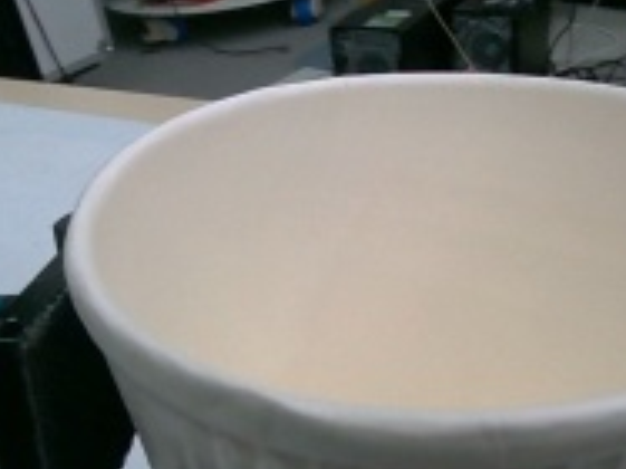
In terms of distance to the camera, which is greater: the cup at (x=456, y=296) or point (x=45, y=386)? the cup at (x=456, y=296)
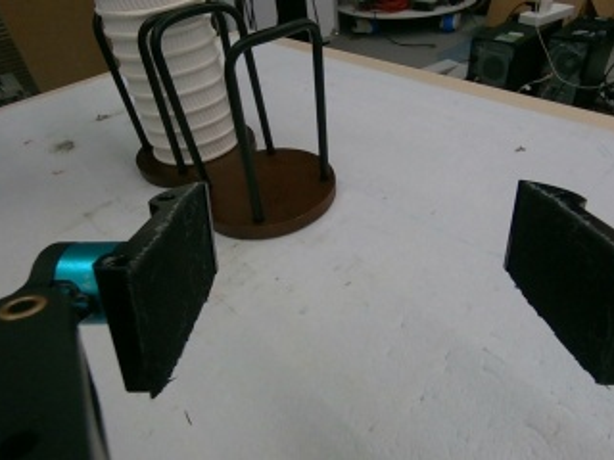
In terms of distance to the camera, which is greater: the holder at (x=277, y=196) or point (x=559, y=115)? point (x=559, y=115)
